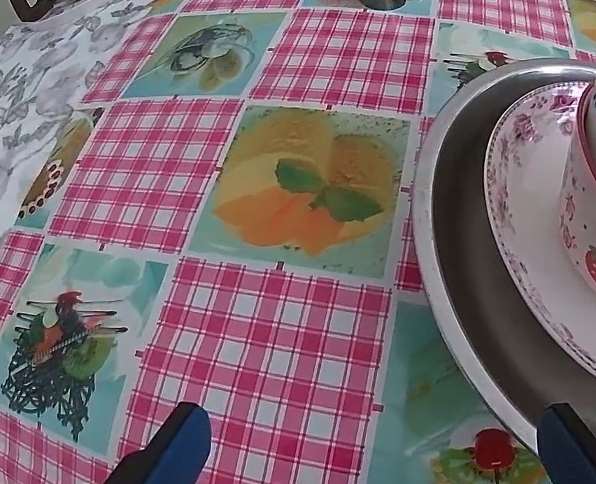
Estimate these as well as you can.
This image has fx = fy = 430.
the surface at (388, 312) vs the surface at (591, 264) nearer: surface at (591, 264)
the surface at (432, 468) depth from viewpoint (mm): 173
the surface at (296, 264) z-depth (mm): 236
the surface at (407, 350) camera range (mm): 203
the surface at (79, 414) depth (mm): 210
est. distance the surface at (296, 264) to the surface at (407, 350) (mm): 76
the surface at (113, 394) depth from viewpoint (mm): 214
